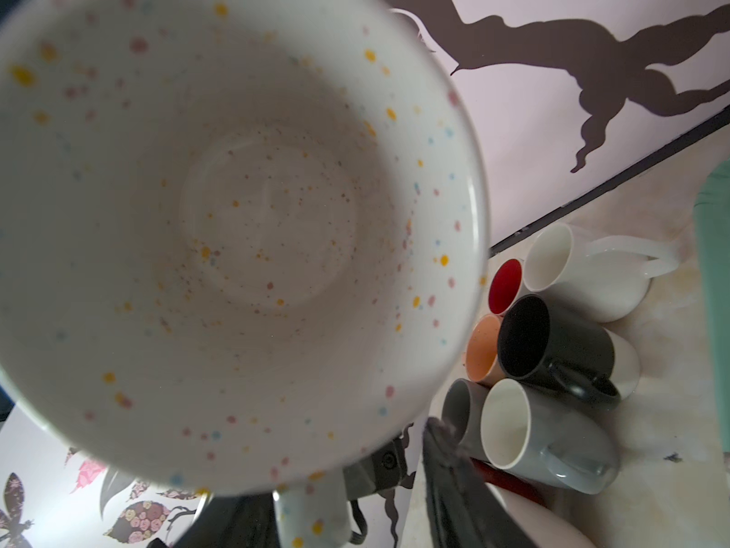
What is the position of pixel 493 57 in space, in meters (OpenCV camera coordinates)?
(0.158, -0.250, 0.375)

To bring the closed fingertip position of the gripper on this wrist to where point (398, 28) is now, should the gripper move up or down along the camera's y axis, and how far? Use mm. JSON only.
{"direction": "up", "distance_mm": 83}

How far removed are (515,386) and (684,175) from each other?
272 mm

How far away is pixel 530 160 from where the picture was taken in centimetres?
49.2

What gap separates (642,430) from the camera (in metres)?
0.299

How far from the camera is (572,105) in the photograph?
0.395m

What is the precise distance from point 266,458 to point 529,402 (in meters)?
0.304

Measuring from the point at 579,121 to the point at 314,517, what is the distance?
507mm

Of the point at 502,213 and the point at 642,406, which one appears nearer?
the point at 642,406

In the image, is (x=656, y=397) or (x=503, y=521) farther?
(x=656, y=397)

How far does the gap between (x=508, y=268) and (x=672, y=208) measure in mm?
176

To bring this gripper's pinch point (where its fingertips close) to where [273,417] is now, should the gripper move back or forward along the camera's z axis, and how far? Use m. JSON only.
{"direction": "back", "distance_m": 0.022}

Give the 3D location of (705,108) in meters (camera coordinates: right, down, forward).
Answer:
(0.364, -0.167, 0.340)

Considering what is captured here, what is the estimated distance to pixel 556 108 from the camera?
407 mm

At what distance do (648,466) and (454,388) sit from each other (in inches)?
7.48

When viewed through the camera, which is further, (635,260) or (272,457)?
(635,260)

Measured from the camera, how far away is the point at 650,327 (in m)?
0.320

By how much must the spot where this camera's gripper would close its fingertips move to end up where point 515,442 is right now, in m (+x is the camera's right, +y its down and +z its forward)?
(0.165, 0.120, 0.245)

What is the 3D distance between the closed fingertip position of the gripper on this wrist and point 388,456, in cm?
7.0

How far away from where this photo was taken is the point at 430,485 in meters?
0.090

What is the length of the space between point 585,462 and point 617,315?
0.147 meters

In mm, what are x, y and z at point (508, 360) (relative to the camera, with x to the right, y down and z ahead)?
(163, 92, 365)

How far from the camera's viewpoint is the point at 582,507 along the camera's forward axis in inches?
13.06

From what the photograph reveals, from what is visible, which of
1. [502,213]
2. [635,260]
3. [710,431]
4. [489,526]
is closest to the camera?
[489,526]

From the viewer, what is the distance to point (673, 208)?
0.332m

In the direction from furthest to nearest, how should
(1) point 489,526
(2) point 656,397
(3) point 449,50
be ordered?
(3) point 449,50 → (2) point 656,397 → (1) point 489,526

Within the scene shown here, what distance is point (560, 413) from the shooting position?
0.996 feet
